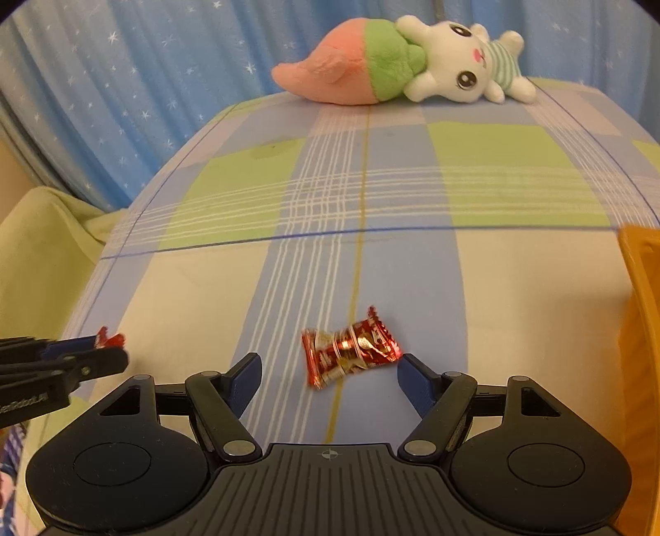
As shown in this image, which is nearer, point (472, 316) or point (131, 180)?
point (472, 316)

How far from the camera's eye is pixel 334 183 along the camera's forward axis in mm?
281

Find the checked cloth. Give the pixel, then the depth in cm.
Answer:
(516,288), 17.2 cm

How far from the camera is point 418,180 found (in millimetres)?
254

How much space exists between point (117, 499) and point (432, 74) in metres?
0.443

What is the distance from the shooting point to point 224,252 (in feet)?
0.864

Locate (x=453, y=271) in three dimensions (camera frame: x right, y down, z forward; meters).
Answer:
(0.082, -0.009, 0.192)

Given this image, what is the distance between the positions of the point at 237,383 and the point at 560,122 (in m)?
0.442

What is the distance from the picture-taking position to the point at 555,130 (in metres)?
0.260

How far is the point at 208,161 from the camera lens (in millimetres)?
401

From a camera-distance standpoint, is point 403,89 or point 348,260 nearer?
point 348,260

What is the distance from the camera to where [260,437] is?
6.31 inches

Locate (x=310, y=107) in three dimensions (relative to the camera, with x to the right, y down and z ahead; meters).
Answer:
(-0.027, -0.275, 0.423)

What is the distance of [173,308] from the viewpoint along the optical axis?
0.241 m

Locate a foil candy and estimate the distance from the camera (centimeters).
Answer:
(351, 346), 16.8 centimeters

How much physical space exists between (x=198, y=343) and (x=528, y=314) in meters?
0.226

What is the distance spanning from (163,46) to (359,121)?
0.573 meters

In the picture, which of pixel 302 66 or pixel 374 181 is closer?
pixel 374 181

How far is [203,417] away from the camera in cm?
6.8
